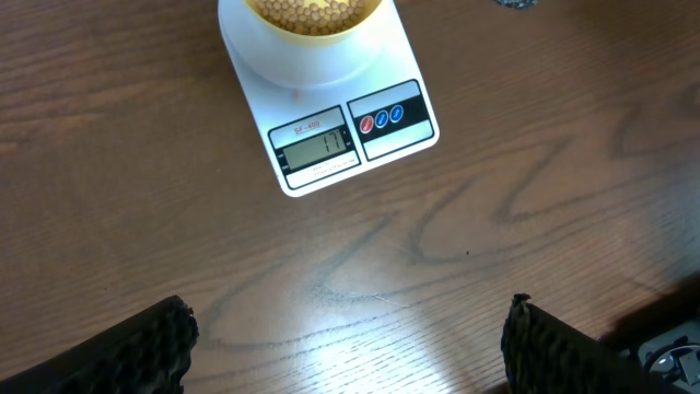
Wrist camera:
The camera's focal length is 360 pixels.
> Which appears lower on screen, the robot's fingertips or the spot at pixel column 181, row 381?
the spot at pixel column 181, row 381
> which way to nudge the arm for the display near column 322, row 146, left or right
left
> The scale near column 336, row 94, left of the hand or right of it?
left
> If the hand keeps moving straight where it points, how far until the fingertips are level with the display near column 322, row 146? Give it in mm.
228
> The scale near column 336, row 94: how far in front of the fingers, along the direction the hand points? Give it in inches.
9.6
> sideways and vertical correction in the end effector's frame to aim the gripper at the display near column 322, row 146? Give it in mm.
left 26, down 24
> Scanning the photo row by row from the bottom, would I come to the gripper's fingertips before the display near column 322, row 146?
yes
